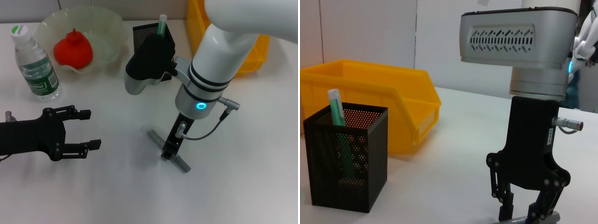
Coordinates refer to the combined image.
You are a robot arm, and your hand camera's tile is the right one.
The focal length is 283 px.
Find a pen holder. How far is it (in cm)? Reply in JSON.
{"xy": [346, 159], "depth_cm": 31.8}
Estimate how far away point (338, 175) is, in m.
0.326
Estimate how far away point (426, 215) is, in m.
0.345
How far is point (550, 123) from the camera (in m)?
0.249
